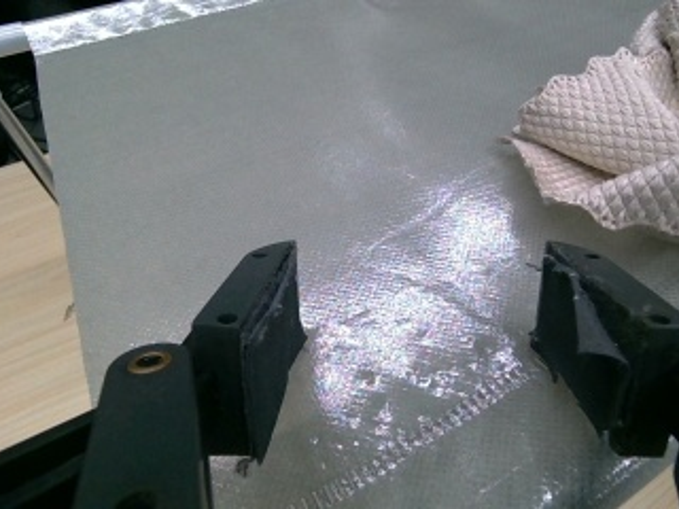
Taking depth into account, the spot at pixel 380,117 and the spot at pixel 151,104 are 8.9cm apart.
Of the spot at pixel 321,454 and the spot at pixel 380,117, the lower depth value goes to the spot at pixel 321,454.
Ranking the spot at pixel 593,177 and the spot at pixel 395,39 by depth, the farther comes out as the spot at pixel 395,39.
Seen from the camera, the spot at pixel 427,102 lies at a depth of 18.2cm.
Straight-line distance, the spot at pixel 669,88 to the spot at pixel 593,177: 5.0cm.
